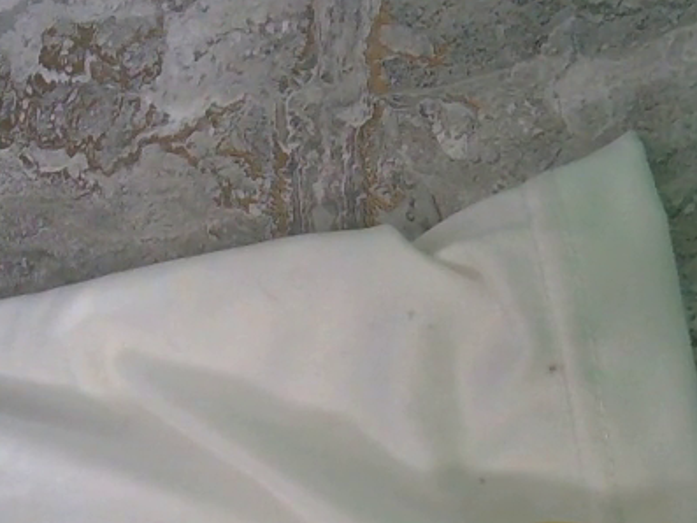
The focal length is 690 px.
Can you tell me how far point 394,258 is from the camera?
0.149 metres

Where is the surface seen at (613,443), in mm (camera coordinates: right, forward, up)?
(53, 133, -36)

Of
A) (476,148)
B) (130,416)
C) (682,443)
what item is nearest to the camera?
(682,443)

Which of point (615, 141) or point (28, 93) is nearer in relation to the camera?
point (615, 141)

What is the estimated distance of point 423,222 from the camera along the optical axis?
0.162m

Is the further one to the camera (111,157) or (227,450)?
(111,157)

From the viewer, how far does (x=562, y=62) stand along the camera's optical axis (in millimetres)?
143

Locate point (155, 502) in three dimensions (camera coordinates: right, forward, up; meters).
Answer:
(-0.053, 0.185, -0.066)

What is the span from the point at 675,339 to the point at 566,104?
5.3 centimetres

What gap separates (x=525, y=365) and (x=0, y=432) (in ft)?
0.566

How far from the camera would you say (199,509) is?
17.9cm

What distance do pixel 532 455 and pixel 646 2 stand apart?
0.093m

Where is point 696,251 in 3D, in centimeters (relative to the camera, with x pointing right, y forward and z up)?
(6.9, 13.5, 0.2)

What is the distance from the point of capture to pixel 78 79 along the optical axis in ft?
0.682

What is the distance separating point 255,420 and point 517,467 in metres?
0.069

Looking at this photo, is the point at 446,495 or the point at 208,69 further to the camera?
the point at 208,69

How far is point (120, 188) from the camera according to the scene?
0.205 m

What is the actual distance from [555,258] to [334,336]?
58 mm

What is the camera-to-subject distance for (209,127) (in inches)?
7.38

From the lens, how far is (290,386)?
172mm

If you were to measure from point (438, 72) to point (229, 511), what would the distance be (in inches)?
4.73

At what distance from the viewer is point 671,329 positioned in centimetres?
13.2

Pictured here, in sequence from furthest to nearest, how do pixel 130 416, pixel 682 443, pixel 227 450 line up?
1. pixel 130 416
2. pixel 227 450
3. pixel 682 443
